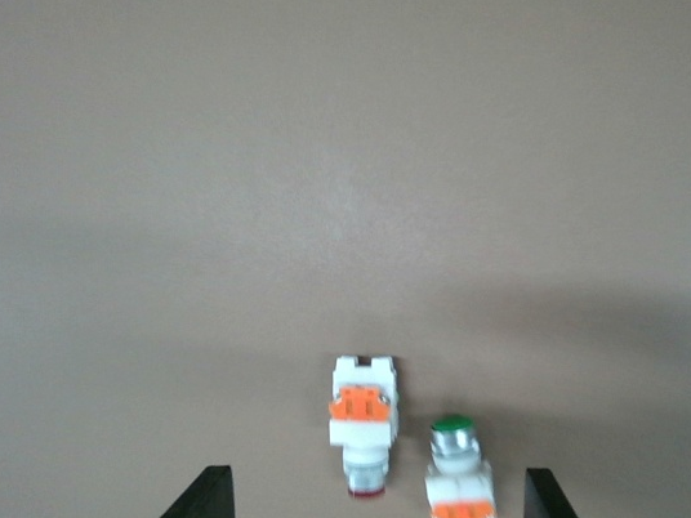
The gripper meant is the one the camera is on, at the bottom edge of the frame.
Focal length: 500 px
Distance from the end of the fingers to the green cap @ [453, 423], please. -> 5.5 in.
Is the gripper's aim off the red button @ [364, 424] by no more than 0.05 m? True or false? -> True.
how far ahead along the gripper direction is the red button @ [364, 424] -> 4.9 in.
